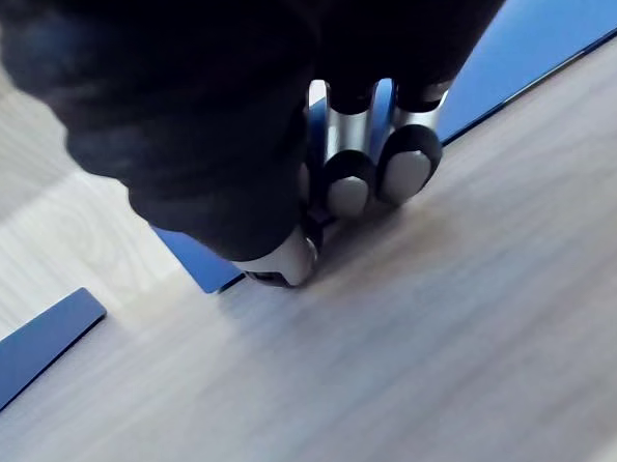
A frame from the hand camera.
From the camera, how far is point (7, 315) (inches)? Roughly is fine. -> It's roughly 13 in from the lens.
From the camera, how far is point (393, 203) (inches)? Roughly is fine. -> It's roughly 5 in from the lens.
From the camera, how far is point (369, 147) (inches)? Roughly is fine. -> It's roughly 5 in from the lens.
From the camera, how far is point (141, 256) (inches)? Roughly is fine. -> It's roughly 14 in from the lens.
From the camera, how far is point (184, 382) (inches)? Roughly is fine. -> It's roughly 4 in from the lens.
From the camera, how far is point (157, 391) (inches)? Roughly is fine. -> It's roughly 4 in from the lens.
